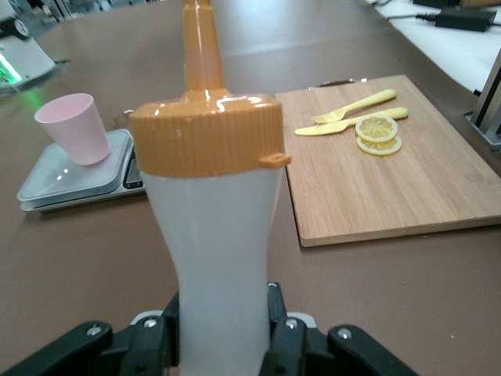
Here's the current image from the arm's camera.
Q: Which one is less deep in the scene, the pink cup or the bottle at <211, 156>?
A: bottle
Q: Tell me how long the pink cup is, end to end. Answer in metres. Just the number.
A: 0.101
